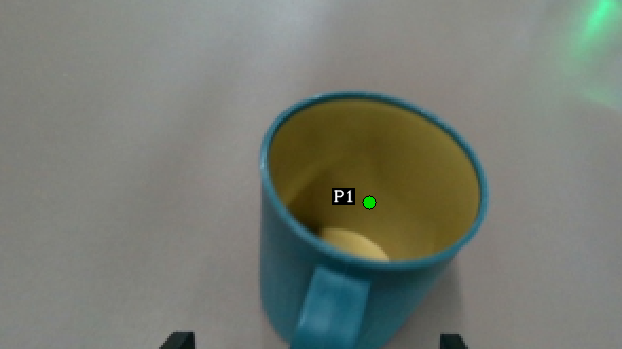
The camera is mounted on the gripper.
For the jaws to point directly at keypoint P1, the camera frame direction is up.
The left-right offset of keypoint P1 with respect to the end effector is 2.3 cm right.
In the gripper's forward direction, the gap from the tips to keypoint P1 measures 5.5 cm.
